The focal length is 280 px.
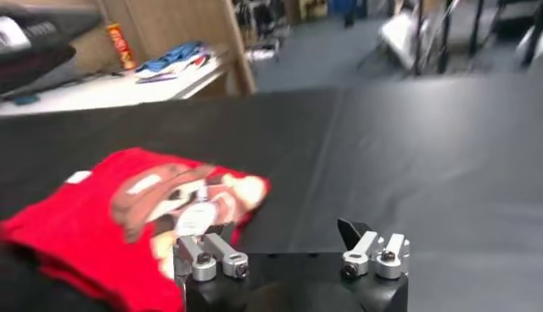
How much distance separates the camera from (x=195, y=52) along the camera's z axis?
47.04 inches

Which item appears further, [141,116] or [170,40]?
[170,40]

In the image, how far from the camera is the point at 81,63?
1.620 m

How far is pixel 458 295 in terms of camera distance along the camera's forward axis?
22.4 centimetres

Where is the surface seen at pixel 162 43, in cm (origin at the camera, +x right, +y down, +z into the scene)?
(-58.9, -62.4, 147.7)

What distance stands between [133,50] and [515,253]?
172.2cm

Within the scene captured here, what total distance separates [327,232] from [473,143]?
0.289 metres

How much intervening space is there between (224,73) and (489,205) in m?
1.154

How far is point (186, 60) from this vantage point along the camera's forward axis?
3.660 feet

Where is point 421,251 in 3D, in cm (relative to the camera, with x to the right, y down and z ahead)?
(14.2, 8.6, 26.5)

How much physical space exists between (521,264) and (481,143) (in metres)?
0.230

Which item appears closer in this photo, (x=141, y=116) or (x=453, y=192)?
(x=453, y=192)

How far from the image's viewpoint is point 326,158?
429 millimetres

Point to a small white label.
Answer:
(78, 177)

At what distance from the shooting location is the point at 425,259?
0.256m

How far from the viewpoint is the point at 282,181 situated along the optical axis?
39.0 centimetres

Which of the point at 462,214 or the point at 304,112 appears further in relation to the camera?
the point at 304,112

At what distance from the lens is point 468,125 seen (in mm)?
465
